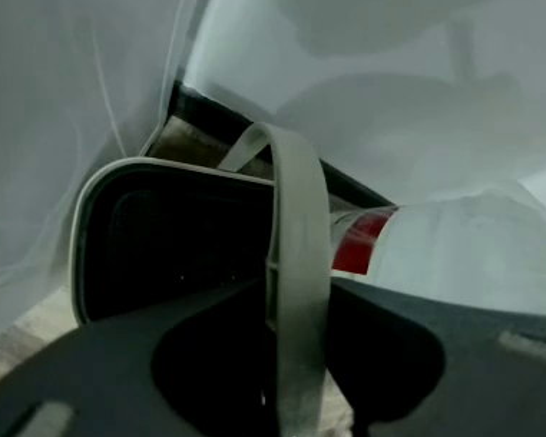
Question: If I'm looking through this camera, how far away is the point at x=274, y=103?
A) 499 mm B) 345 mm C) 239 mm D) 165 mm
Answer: C)

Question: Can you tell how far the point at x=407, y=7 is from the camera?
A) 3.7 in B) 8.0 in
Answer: A)

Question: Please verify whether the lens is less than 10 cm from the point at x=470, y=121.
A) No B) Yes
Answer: A)

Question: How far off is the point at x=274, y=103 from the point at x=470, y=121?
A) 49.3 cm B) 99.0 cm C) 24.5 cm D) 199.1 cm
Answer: C)

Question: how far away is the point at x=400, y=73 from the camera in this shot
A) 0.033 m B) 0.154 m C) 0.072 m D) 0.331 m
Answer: B)

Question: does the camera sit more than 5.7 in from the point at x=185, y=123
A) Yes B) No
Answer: A)

